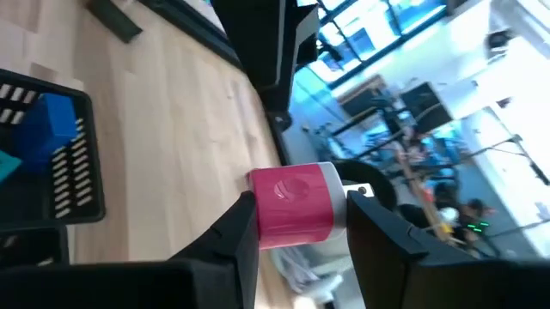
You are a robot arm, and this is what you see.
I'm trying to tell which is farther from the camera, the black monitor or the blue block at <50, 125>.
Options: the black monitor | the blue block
the black monitor
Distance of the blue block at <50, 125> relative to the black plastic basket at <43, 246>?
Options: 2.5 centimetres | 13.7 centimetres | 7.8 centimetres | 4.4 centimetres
7.8 centimetres
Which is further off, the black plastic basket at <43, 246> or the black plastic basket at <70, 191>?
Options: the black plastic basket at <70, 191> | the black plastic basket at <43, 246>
the black plastic basket at <70, 191>
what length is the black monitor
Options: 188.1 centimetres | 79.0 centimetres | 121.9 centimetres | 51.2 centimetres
51.2 centimetres
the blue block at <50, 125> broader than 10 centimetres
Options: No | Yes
No
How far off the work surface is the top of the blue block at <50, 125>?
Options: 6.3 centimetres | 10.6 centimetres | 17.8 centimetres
6.3 centimetres
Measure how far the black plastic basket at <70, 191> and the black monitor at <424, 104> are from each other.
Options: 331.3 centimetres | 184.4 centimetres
331.3 centimetres
